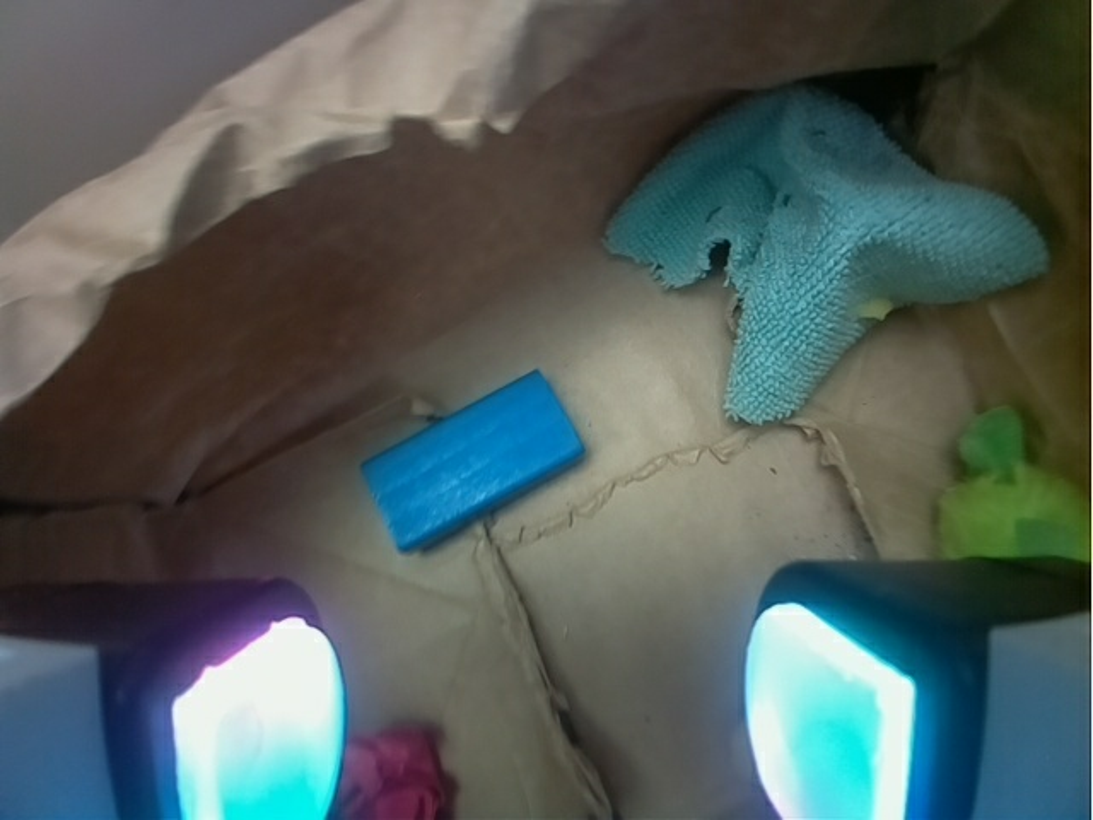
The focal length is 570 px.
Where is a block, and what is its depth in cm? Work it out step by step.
Position in the image: (514, 439)
Endpoints: (381, 512), (564, 412)
Apparent size = √((564 − 381)² + (512 − 412)²) = 209 px
Physical size ≈ 6.3 cm
Depth = focal length × physical size / apparent size = 570 × 6.3 / 209 = 17.2 cm
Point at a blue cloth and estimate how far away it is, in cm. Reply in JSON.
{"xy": [837, 229], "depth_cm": 13.2}
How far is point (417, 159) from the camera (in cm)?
13.9
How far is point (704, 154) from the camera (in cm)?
16.5
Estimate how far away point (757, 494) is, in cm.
17.5
